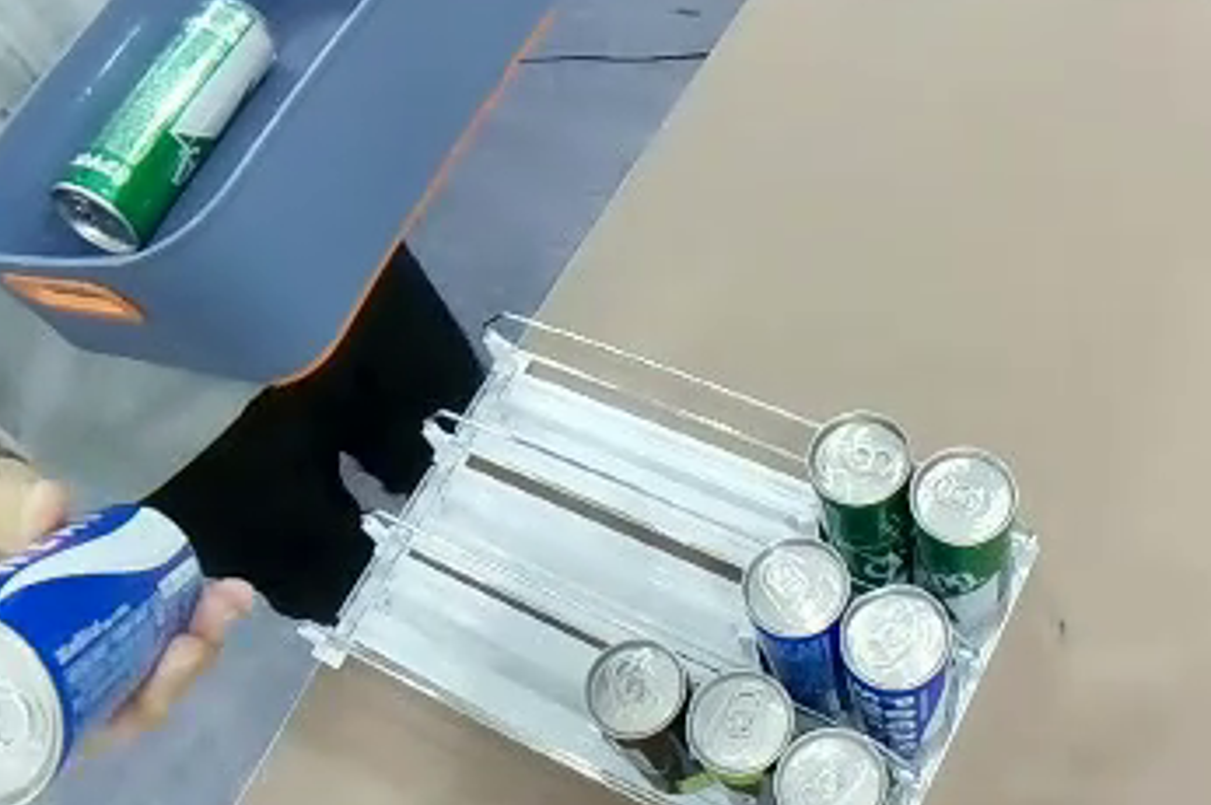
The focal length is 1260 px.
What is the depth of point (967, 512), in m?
0.586
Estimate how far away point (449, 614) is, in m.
0.773
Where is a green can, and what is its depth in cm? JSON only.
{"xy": [131, 176], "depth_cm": 53.5}
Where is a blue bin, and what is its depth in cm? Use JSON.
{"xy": [404, 1], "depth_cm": 50.2}
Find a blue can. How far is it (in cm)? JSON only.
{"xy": [894, 631], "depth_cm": 57.1}
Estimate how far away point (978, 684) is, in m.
0.698
